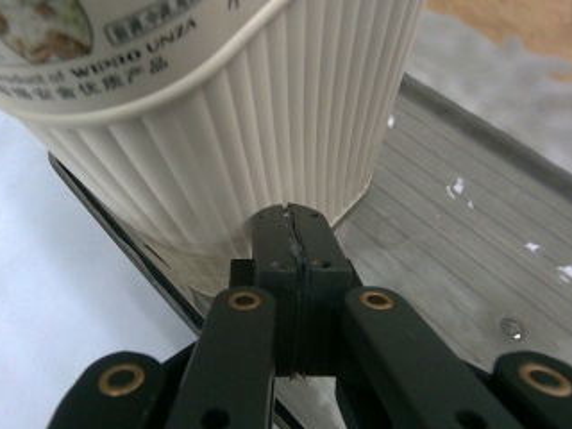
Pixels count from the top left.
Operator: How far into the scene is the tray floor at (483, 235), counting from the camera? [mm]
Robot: 165 mm.
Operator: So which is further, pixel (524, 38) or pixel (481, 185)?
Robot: Pixel (481, 185).
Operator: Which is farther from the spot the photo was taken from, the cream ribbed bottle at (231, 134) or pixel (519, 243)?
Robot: Pixel (519, 243).
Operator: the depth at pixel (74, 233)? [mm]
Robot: 170 mm.
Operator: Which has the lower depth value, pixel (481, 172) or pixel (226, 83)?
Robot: Pixel (226, 83).
